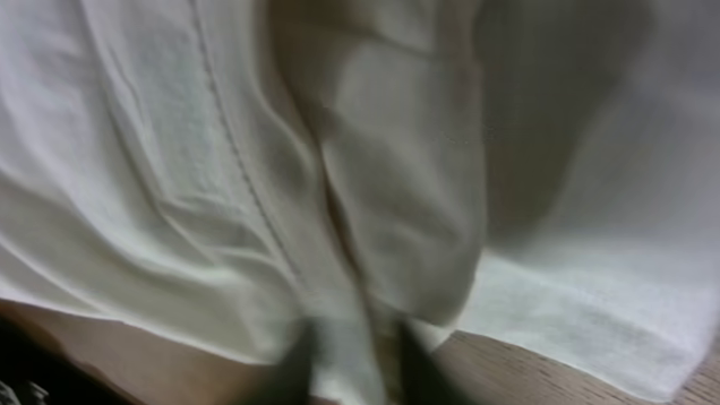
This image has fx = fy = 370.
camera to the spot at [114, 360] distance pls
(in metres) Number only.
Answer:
0.242
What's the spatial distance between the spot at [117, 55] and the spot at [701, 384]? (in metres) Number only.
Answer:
0.178
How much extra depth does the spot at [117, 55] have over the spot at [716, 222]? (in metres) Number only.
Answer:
0.034
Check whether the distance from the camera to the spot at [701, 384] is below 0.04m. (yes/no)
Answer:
no
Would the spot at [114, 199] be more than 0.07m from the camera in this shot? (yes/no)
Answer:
yes
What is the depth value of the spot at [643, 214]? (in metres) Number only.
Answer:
0.074
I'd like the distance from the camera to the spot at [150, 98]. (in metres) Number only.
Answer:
0.108
